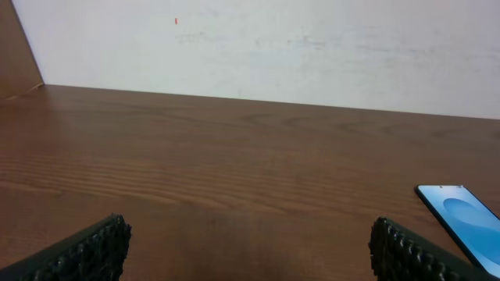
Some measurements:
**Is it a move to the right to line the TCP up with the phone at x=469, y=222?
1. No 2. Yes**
2

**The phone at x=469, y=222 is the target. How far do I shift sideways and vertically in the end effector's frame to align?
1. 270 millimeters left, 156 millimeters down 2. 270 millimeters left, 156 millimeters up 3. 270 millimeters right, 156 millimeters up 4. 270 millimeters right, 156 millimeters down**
4

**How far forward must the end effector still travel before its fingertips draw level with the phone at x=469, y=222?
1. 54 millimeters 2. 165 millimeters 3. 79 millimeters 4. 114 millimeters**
2

